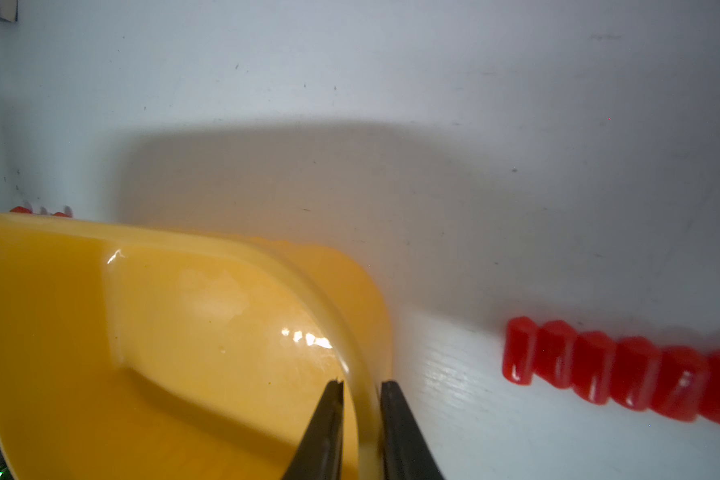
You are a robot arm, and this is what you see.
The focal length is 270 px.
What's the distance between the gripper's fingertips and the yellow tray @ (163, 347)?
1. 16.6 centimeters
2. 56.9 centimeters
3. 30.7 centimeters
1
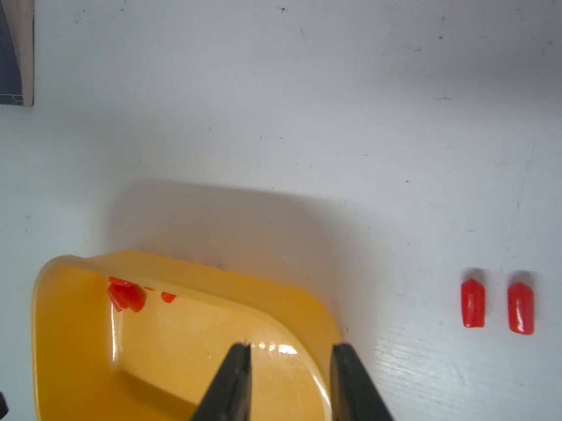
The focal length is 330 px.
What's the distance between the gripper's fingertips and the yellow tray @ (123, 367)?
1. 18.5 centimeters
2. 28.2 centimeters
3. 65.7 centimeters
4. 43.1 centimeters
2
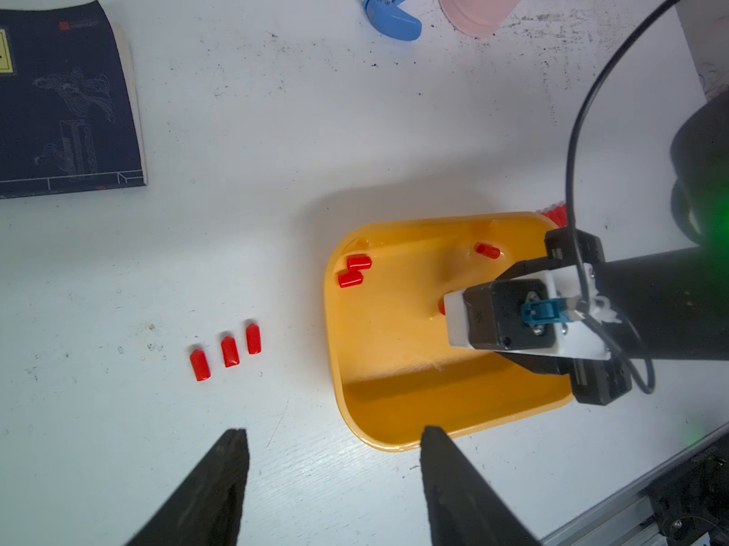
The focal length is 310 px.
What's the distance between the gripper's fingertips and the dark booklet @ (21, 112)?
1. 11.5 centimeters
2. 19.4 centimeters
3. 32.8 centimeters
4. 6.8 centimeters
3
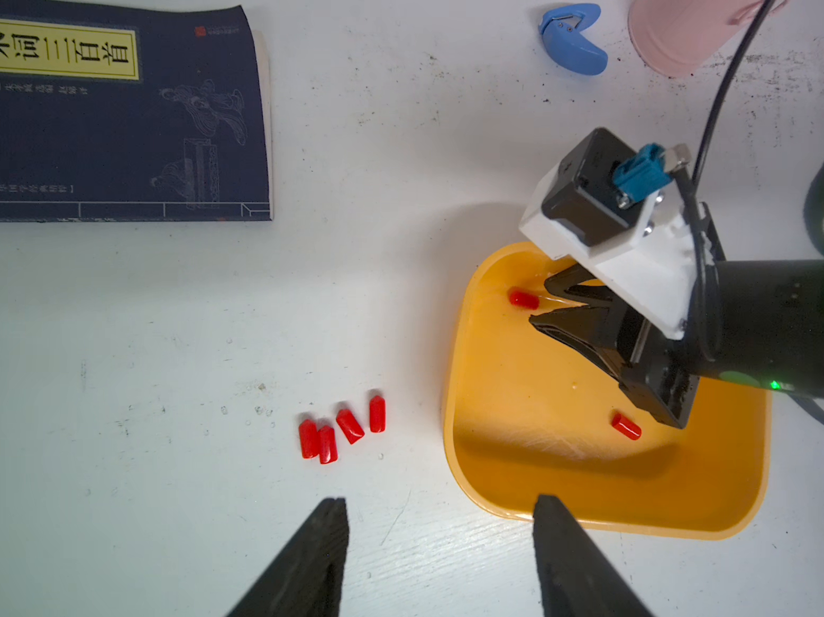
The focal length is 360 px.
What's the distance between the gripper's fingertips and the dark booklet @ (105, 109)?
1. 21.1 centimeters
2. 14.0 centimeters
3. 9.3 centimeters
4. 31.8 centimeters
4
